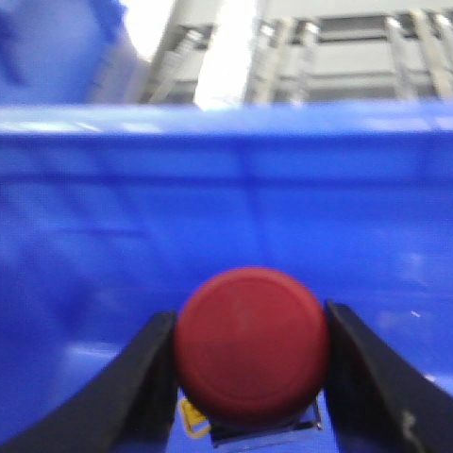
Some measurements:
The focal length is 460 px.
sensor-to-red button distance (inches):
4.1
width of the red button (inches):
1.3
